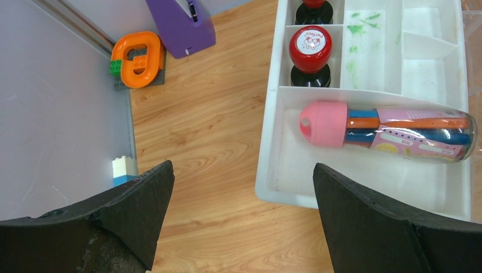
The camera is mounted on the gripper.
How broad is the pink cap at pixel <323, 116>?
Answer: Approx. 4.1 centimetres
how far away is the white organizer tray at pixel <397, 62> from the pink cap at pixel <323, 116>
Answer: Approx. 8.7 centimetres
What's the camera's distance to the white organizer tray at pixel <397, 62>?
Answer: Approx. 22.2 centimetres
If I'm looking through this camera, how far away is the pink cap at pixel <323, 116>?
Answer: Approx. 21.5 centimetres
